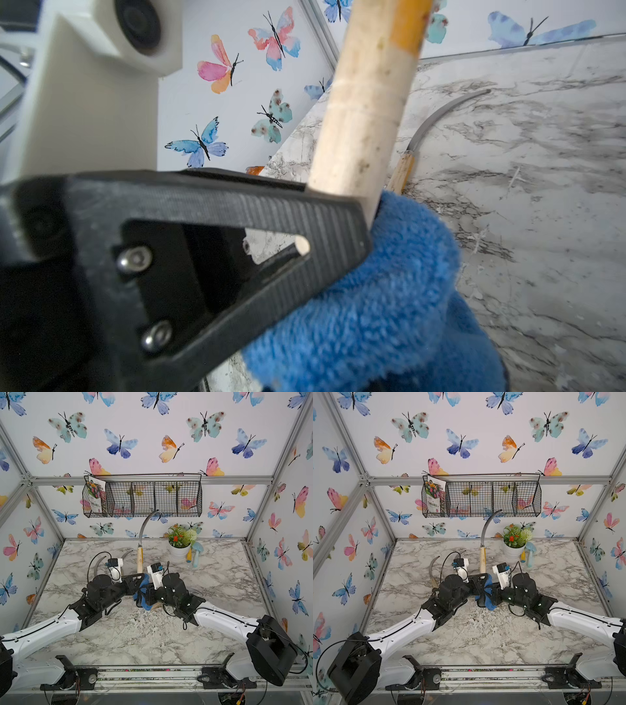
> depth from camera for the spot at (313, 88)
I'd say 0.701 metres.
> What's the range from the camera to the spot at (531, 347)?
The camera is 0.190 metres from the spot at (531, 347).
> Which is closer to the camera if you compare the spot at (101, 140) and the spot at (543, 70)?
Pretty sure it's the spot at (101, 140).
> What's the depth of the spot at (441, 95) in this frame?
I'd estimate 0.406 metres.
> How far away from the viewer does the spot at (515, 165) sit?
About 0.274 metres.
> Work out how far the spot at (396, 181) is from the spot at (531, 347).
Estimated: 0.212 metres.
> How much distance lies between the spot at (543, 70) and the spot at (441, 95), point to point?
0.133 metres or so.
